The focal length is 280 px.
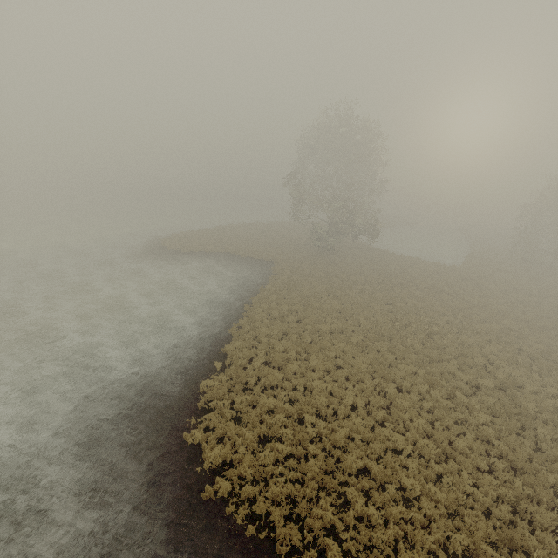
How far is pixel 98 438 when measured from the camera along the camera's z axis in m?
11.3

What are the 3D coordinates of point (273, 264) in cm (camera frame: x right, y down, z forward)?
(-68, -172, 3341)

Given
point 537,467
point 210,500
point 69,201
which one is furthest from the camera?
point 69,201

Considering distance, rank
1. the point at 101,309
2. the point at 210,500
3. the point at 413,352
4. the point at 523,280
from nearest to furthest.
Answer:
1. the point at 210,500
2. the point at 413,352
3. the point at 101,309
4. the point at 523,280

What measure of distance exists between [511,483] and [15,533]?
1692cm

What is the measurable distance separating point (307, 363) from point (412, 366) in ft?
20.2

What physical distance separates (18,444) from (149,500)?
6150 mm

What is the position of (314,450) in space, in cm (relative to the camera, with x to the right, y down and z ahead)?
(140, 679, 1105)

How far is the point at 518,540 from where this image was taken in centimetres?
851

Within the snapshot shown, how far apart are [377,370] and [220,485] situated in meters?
10.2

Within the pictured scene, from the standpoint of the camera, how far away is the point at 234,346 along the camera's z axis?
55.2 ft

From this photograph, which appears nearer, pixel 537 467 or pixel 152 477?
pixel 152 477

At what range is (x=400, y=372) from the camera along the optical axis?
15727 millimetres

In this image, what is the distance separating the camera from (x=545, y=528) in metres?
9.23

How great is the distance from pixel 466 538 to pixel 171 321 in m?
18.5

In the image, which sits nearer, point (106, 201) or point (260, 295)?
point (260, 295)

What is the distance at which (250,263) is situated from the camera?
33.2 metres

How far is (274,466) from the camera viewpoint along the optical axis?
1067 centimetres

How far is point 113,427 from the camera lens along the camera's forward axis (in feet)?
38.7

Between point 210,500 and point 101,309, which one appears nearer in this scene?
point 210,500

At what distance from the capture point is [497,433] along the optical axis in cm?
1258
